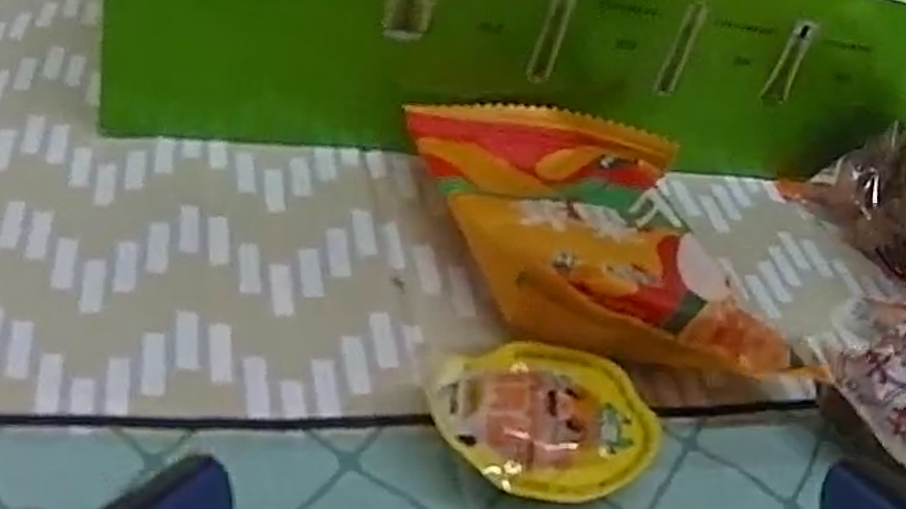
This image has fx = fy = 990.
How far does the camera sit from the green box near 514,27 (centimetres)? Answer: approximately 24.0 cm
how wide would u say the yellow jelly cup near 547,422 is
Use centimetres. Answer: approximately 4.4 cm
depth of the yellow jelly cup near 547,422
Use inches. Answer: approximately 6.9 in
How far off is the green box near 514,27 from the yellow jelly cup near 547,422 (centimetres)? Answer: approximately 10.7 cm
